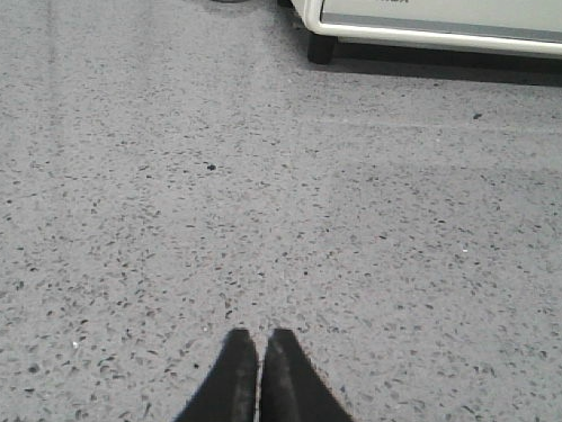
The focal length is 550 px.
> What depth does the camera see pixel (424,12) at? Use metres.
0.360 m
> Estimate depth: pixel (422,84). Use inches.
15.1 in
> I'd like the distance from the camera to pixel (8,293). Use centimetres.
18.4 cm
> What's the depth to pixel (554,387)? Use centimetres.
18.2 cm
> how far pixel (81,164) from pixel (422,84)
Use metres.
0.239 m
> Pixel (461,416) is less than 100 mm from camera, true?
no
